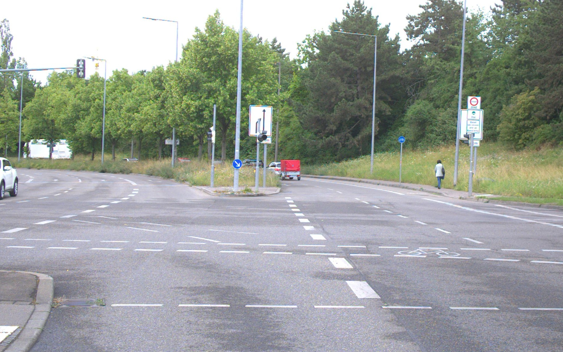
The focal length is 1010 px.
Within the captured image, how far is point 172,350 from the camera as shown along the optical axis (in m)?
8.03

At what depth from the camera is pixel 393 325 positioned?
30.4ft

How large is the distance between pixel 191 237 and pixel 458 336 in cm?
1128

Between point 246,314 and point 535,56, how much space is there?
66.1 metres

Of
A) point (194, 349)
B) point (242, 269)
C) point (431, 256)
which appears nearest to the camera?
point (194, 349)

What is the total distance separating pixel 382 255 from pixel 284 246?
2181 millimetres

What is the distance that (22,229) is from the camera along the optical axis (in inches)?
820

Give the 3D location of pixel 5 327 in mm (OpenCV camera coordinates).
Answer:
(-2378, 1294, 8728)

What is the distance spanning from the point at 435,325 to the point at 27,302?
406 centimetres

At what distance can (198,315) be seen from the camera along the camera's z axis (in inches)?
385

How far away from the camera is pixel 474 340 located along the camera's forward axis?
8.64m

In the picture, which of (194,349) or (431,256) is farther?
(431,256)

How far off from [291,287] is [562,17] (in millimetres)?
61623

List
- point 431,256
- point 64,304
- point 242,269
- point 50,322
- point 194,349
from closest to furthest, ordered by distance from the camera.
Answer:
1. point 194,349
2. point 50,322
3. point 64,304
4. point 242,269
5. point 431,256

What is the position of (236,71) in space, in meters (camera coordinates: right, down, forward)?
(-2.79, -6.41, 62.49)

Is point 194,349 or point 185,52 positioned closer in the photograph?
point 194,349

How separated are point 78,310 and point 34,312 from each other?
0.44 metres

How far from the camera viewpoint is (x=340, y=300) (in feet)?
36.2

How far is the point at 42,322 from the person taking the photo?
914cm

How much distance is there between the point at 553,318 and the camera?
9804 millimetres

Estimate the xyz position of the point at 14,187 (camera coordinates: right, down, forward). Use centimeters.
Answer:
(-995, 43, 3779)

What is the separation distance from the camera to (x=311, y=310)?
10234 mm

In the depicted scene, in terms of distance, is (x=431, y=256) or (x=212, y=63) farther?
(x=212, y=63)
